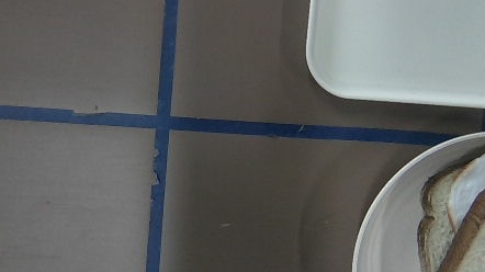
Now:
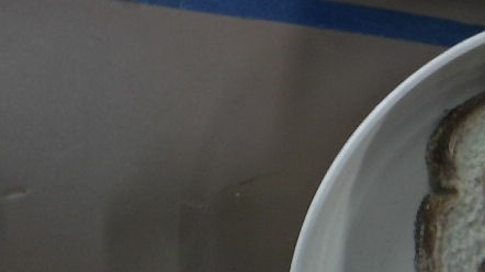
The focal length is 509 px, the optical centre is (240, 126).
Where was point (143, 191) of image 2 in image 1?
[281, 221]
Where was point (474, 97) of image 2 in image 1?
[441, 171]
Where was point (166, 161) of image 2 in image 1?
[291, 207]
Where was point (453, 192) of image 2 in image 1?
[432, 218]
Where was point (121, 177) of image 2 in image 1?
[271, 215]
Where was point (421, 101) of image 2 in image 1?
[414, 174]
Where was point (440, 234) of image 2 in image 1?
[426, 239]
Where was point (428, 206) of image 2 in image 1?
[422, 225]
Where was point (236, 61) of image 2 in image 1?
[322, 159]
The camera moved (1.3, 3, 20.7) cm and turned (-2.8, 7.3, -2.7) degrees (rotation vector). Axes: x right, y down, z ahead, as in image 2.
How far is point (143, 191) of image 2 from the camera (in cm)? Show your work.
Match in image 1: (281, 221)
Lens distortion: small
With the camera's turn undone = (281, 221) rotated by (2.8, -7.3, 2.7) degrees = (212, 196)
Parallax in x = 212 - 143 = 69 px
Pixels from centre = 212 - 240 = -28 px
Depth = (focal length · move right - pixels from centre · move ahead) / parallax = (509 · 1.3 - (-28) · 20.7) / 69 = (661.7 - (-579.6)) / 69 = 1241.3 / 69 = 18.0 cm
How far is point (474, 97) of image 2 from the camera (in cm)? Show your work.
Match in image 1: (441, 171)
Lens distortion: small
With the camera's turn undone = (441, 171) rotated by (2.8, -7.3, 2.7) degrees = (367, 152)
Parallax in x = 367 - 474 = -107 px
Pixels from centre = 367 - 240 = 127 px
Depth = (focal length · move right - pixels from centre · move ahead) / parallax = (509 · 1.3 - 127 · 20.7) / (-107) = (661.7 - 2628.9) / (-107) = -1967.2 / (-107) = 18.4 cm
